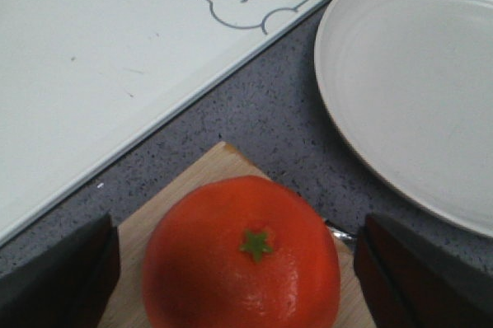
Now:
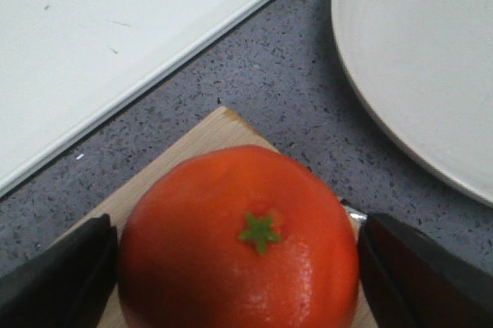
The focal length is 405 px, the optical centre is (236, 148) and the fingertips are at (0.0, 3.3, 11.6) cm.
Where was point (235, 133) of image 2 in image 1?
[233, 163]
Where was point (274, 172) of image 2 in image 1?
[269, 198]
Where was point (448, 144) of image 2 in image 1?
[420, 172]
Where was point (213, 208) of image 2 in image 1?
[219, 226]
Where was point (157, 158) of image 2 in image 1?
[166, 186]
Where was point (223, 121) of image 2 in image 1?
[223, 154]
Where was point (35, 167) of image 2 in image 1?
[62, 195]
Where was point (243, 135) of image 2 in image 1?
[241, 165]
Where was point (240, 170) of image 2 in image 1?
[240, 196]
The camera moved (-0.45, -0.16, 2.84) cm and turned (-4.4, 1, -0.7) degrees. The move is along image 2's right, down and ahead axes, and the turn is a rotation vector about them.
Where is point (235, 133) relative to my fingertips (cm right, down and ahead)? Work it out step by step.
Match in image 1: (233, 163)
Lens distortion: small
With the camera's turn undone = (233, 163) rotated by (4.4, -1, 0.7) degrees = (226, 132)
Parallax in x = 226 - 235 = -9 px, too small to triangulate
Depth by eye ≈ 16.8 cm
Right of the camera = (x - centre x) × depth / focal length = (235 - 236) × 16.8 / 405 = 0.0 cm
Down from the camera = (y - centre y) × depth / focal length = (133 - 148) × 16.8 / 405 = -0.6 cm
From the fingertips = (right, down, depth) - fingertips = (0.0, -0.6, 16.8) - (0.0, 3.3, 11.6) = (0.0, -3.9, 5.2) cm
Would closing now pinch that exact spot? no
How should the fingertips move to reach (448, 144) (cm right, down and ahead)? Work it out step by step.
Match in image 1: (420, 172)
Lens distortion: small
With the camera's turn undone = (420, 172) rotated by (4.4, -1, 0.7) degrees = (411, 143)
Parallax in x = 411 - 448 = -37 px
Pixels from centre = 411 - 236 = 175 px
Depth = (focal length × move right - pixels from centre × move ahead) / parallax = (405 × (-0.45) - 175 × 2.84) / (-37) = (-182.25 - 497) / (-37) = -679.25 / (-37) = 18.4 cm
Right of the camera = (x - centre x) × depth / focal length = (448 - 236) × 18.4 / 405 = 9.6 cm
Down from the camera = (y - centre y) × depth / focal length = (144 - 148) × 18.4 / 405 = -0.2 cm
From the fingertips = (right, down, depth) - fingertips = (9.6, -0.2, 18.4) - (0.0, 3.3, 11.6) = (9.6, -3.5, 6.8) cm
Would closing now pinch that exact spot? no
